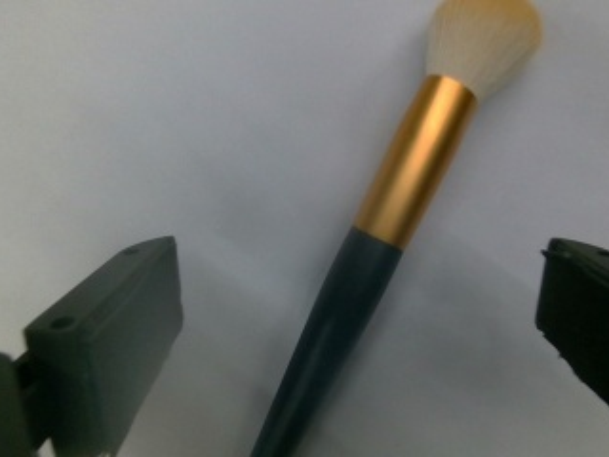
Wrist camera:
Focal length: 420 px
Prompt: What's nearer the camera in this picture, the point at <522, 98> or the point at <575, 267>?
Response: the point at <575, 267>

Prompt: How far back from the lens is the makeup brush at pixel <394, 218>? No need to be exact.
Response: about 11 cm

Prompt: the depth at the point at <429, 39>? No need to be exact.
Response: about 11 cm

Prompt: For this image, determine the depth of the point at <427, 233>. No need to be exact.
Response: about 13 cm

